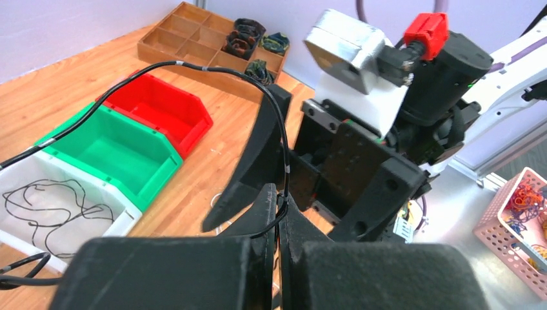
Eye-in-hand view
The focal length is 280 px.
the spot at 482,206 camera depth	74 cm
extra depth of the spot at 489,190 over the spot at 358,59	65 cm
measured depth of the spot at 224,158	59 cm
